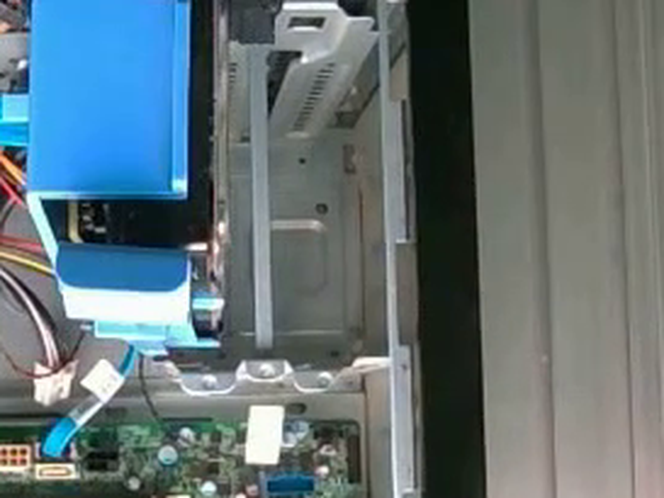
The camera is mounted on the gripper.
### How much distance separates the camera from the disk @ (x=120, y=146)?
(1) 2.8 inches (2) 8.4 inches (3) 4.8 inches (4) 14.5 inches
(3)

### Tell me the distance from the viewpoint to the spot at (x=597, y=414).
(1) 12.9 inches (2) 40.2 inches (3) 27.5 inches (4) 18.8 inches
(4)

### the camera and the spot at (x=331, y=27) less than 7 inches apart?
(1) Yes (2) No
(2)

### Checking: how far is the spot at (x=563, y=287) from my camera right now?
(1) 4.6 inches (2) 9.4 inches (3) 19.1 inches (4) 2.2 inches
(3)

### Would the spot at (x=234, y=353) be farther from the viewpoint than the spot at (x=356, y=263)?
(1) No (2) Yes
(1)

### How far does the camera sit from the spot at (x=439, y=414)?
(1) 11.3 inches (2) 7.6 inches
(1)

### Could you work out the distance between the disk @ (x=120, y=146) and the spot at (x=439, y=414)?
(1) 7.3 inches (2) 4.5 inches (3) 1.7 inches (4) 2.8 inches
(1)

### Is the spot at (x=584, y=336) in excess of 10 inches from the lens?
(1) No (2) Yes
(2)

